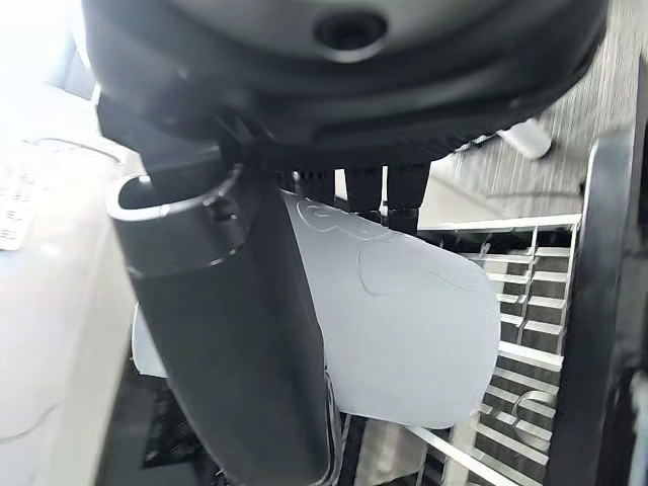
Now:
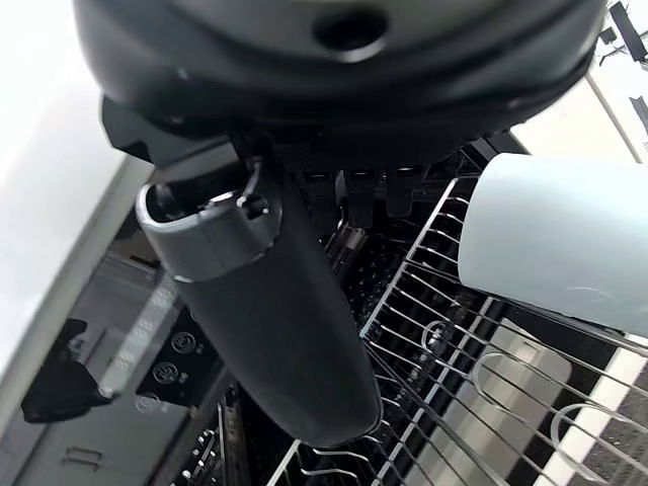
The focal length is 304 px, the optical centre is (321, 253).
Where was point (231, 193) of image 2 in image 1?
moved
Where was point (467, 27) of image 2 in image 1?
on the gripper
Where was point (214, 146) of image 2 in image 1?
on the gripper
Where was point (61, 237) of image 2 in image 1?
[101, 373]
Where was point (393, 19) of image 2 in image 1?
on the gripper
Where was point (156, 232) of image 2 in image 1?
moved
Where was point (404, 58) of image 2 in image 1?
on the gripper
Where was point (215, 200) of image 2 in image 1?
moved
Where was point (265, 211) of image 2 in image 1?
moved
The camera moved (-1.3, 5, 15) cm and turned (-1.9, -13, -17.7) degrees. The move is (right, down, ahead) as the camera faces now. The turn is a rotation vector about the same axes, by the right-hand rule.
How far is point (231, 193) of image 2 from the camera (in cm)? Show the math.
In image 1: it moved, so can't triangulate
Depth ~ 6.3 cm
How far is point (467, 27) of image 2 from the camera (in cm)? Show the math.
In image 1: it moves with the camera, so can't triangulate
Depth ~ 4.3 cm
